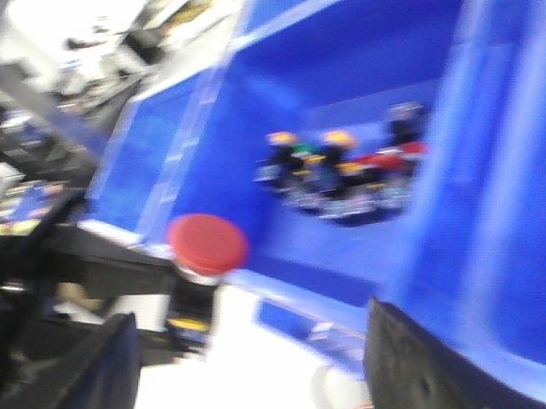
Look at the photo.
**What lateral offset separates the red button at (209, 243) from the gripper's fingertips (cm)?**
1.9 centimeters left

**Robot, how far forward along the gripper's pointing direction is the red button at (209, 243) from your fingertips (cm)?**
9.9 centimeters

